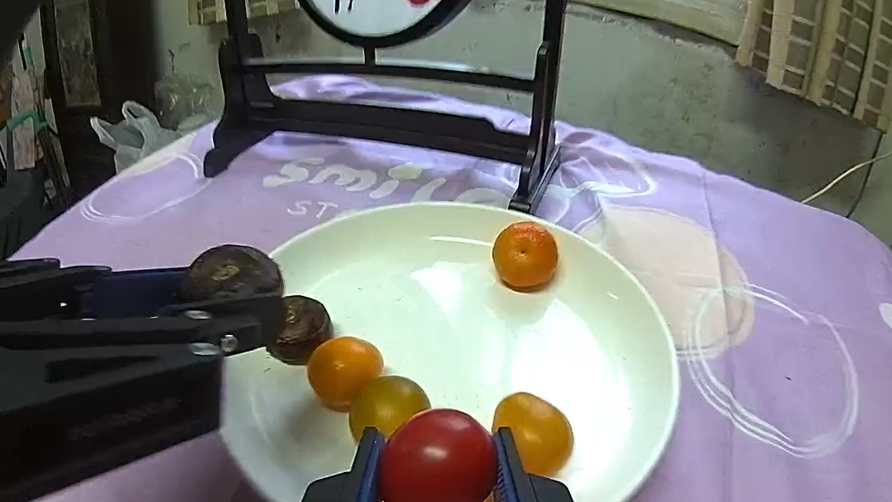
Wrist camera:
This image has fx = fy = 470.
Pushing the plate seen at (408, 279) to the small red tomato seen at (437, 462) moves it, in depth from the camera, closer
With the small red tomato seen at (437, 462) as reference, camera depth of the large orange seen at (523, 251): farther.
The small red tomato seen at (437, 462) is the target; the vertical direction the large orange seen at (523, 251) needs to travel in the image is down.
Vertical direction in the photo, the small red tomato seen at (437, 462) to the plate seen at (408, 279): up.
